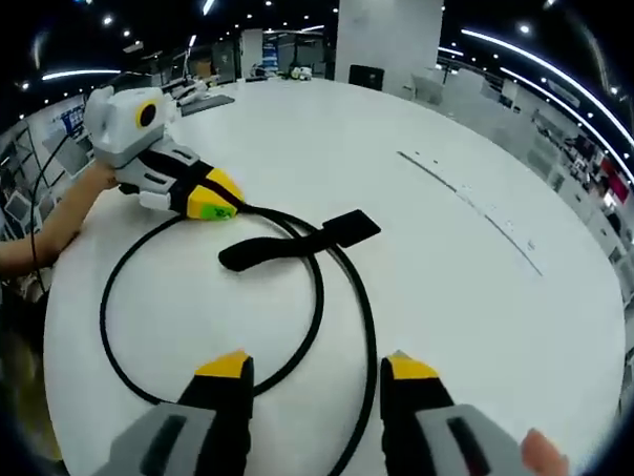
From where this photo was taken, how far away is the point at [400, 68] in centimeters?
185.6

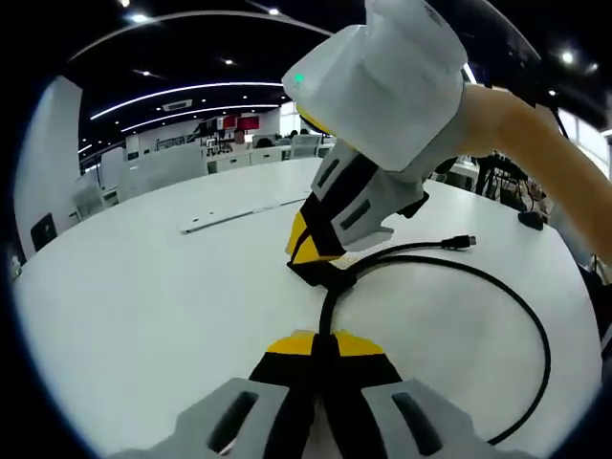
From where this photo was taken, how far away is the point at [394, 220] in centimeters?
29.7

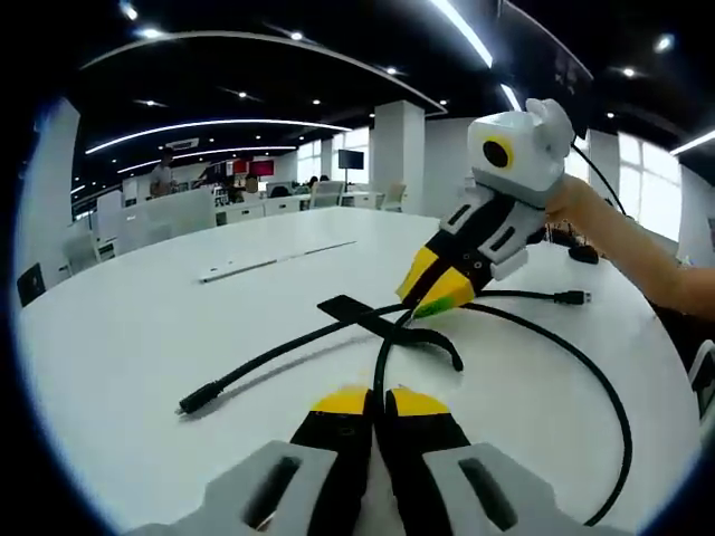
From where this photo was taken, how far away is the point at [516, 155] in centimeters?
12.3

